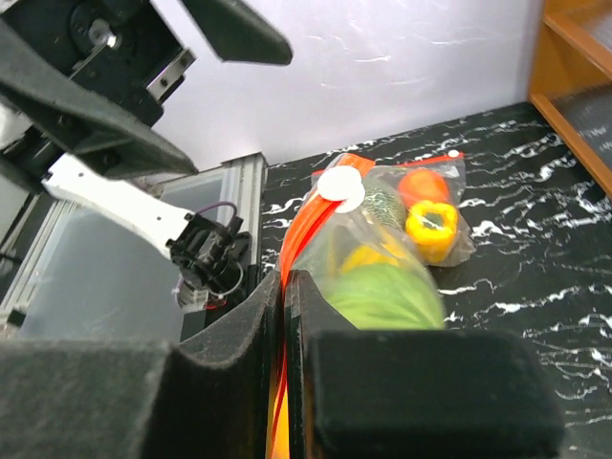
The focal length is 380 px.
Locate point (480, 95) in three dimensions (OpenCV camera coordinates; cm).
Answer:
(32.4, -25.7, 69.6)

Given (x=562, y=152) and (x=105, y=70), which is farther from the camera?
(x=562, y=152)

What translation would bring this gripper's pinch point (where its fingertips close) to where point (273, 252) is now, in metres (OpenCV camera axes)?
(-0.050, 0.017, 0.497)

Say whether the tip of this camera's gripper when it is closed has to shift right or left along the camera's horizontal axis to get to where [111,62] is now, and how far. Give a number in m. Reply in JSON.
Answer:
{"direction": "left", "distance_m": 0.104}

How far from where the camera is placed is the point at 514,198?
56.5 cm

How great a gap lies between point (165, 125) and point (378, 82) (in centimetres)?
42.3

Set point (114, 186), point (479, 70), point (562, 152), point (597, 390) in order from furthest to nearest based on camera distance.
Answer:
point (479, 70) > point (562, 152) > point (114, 186) > point (597, 390)

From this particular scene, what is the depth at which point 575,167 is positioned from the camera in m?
0.564

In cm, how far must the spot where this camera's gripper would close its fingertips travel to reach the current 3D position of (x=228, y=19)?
15.7

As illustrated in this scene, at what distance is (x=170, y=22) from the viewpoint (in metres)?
0.589

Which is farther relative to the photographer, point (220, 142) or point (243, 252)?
point (220, 142)

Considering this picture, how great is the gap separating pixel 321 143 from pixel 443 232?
37.2cm

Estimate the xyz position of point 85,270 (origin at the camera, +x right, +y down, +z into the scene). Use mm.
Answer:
(-459, 77, 775)

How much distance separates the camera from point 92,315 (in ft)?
2.272

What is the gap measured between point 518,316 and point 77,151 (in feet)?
1.614

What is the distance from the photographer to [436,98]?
0.705m

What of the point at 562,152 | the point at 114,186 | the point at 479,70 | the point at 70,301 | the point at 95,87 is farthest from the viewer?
the point at 70,301

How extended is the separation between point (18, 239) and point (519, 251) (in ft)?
8.950

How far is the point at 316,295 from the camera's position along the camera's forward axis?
4.34 inches

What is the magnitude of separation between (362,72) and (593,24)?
333mm

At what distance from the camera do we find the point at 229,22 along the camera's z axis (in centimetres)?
21.4

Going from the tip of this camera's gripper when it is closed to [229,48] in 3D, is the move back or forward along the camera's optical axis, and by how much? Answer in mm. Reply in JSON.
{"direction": "forward", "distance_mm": 85}

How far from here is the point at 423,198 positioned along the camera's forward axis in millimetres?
518

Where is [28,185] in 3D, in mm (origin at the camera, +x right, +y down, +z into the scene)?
(-380, -66, 508)

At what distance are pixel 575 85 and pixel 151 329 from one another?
83.0 centimetres

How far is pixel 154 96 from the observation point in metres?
0.238
